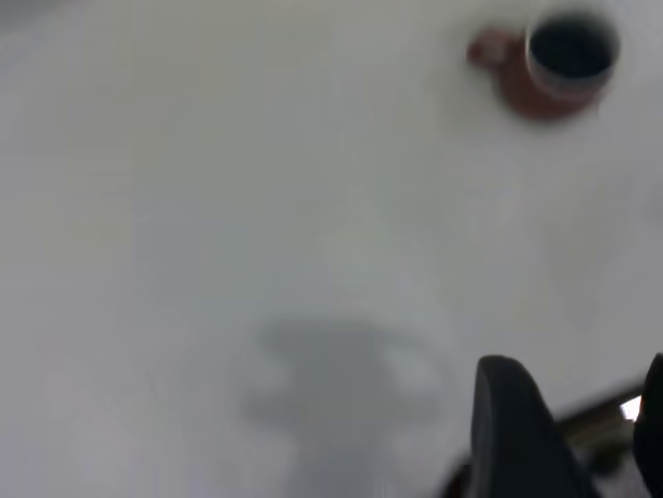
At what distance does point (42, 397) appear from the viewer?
0.580 m

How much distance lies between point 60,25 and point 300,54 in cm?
23.6

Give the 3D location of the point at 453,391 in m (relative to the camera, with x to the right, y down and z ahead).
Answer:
(0.102, 0.120, 0.564)

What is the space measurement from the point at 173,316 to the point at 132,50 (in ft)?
0.853

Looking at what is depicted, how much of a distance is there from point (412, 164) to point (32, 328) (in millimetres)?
381

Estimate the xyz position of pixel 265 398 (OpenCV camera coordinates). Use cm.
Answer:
(-6.5, 12.8, 57.1)

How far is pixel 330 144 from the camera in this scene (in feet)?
1.954

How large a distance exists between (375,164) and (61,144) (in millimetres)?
298

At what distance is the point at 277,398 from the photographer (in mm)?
570

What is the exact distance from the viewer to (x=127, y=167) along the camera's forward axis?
0.602 meters

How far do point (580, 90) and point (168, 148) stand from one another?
368 mm

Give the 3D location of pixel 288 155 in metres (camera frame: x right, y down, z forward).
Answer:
(-0.047, -0.096, 0.597)

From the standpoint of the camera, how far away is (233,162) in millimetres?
598

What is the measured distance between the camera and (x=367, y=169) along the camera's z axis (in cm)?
59.1

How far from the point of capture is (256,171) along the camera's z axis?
0.596 meters

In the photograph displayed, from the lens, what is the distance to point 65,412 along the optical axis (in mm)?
577

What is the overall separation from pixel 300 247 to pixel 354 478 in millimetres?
211

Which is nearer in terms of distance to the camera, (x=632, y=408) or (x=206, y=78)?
(x=632, y=408)

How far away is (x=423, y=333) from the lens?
1.873ft
